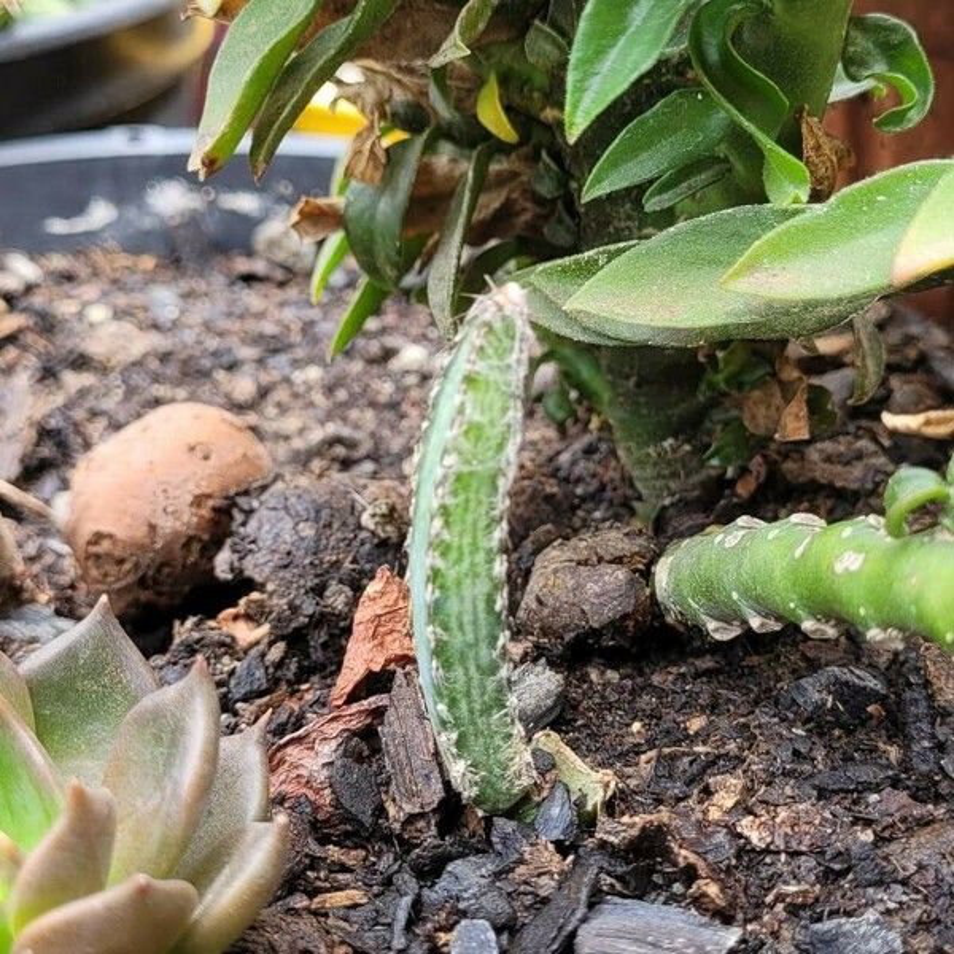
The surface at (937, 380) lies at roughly 32cm from the camera.
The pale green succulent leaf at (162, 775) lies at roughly 21cm from the camera.
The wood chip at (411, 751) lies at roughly 23cm from the camera.
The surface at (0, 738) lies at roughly 21cm from the camera.
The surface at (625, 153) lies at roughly 23cm from the camera.
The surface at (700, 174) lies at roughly 24cm from the camera.
